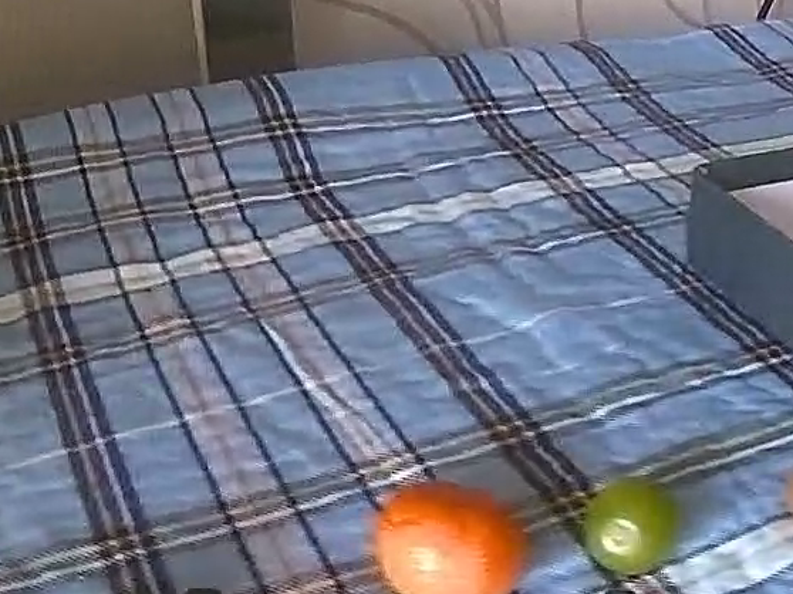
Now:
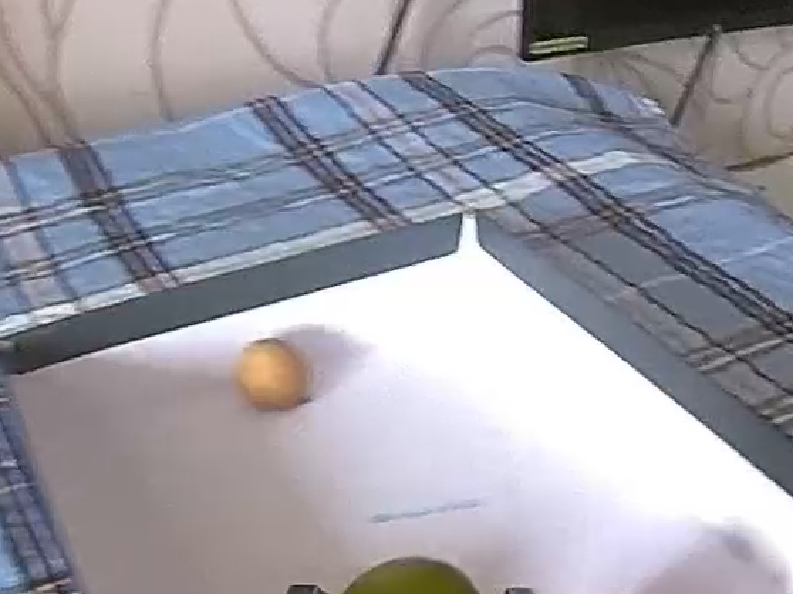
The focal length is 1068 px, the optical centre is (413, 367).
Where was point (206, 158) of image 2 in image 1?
[691, 66]
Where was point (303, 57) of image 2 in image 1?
out of view
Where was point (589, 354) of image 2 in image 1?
out of view
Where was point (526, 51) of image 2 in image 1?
out of view
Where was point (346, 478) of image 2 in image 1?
out of view
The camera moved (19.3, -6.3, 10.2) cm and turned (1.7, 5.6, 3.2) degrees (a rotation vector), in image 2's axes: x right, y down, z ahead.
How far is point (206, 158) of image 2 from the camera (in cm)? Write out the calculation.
In image 1: (691, 66)
Lens distortion: too large to triangulate
Estimated depth ≈ 49.7 cm
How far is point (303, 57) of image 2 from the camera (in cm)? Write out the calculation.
In image 1: out of view, so can't triangulate
Estimated depth ≈ 68.4 cm
